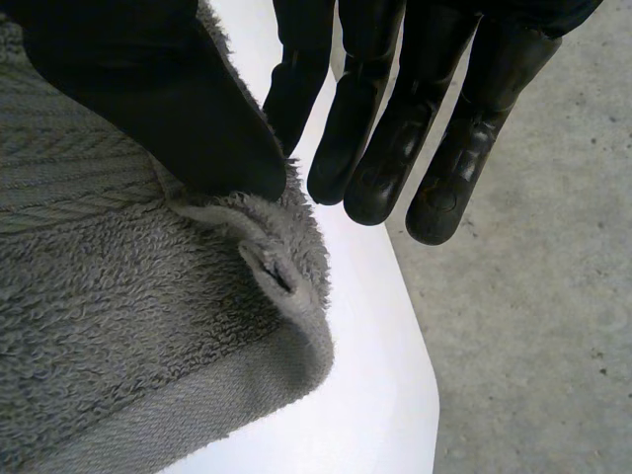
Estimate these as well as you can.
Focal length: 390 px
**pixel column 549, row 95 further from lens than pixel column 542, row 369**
No.

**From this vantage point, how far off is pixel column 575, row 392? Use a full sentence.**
The depth at pixel column 575, row 392 is 494mm.

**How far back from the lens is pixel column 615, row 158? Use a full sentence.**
Looking through the camera, pixel column 615, row 158 is about 425mm away.

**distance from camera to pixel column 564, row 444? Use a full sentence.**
Measured from the camera, pixel column 564, row 444 is 513mm away.

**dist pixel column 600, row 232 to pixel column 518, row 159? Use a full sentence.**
The direct distance between pixel column 600, row 232 and pixel column 518, row 159 works out to 124mm.

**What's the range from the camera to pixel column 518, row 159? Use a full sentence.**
Pixel column 518, row 159 is at a depth of 466mm.

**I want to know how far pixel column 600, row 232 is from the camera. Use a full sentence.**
The distance from the camera to pixel column 600, row 232 is 445mm.

